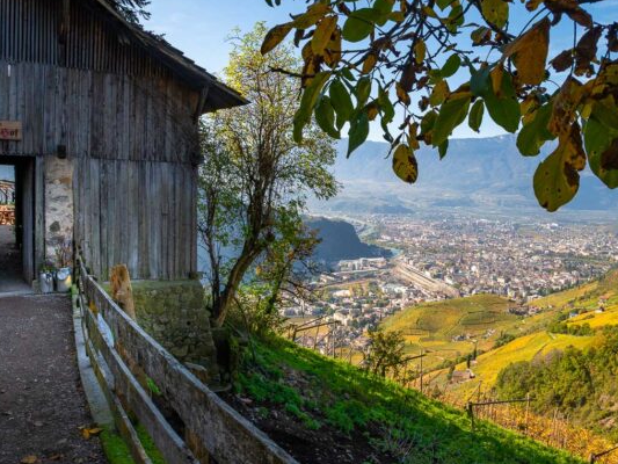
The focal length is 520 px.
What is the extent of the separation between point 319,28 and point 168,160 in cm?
1063

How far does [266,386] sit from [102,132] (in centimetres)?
726

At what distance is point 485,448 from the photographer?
17.0 meters

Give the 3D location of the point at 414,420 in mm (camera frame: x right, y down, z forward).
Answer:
(3460, 6198, 17356)

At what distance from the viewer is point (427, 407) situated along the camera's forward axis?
20.2 m

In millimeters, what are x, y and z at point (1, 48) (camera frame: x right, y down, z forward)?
(-6137, -3669, 10175)

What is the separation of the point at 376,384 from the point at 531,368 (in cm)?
5298

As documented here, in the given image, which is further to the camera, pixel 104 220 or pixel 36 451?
pixel 104 220

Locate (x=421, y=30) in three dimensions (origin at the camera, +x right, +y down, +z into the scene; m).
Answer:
(0.43, -0.78, 2.02)

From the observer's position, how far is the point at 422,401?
69.2 ft

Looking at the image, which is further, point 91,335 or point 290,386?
point 290,386

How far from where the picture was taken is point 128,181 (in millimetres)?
11207

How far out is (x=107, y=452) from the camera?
164 inches

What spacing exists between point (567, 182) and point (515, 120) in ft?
0.75

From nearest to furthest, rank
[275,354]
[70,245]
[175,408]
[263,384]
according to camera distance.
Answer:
[175,408]
[70,245]
[263,384]
[275,354]

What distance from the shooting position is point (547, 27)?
1017 mm

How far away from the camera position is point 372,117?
5.84 feet

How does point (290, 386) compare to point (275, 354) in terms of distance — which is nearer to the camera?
point (290, 386)

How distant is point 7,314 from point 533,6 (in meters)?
9.62

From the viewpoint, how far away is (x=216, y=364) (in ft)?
40.7

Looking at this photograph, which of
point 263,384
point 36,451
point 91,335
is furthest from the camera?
point 263,384

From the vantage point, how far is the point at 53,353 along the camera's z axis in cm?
696

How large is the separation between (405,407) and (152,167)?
12.0 meters
